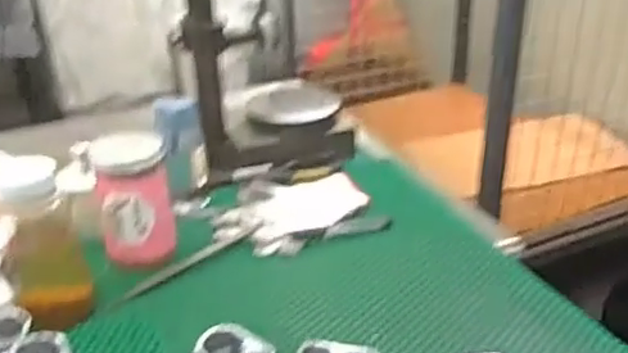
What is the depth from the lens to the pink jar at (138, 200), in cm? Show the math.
Edge pixels: (122, 131), (145, 268)
Actual size across the line of sight ≈ 16.9 cm
Apparent size = √((145 - 122)² + (268 - 131)²) = 139 px
Focal length ≈ 760 px
Distance from the camera = focal length · actual size / apparent size = 760 · 16.9 / 139 = 92.4 cm
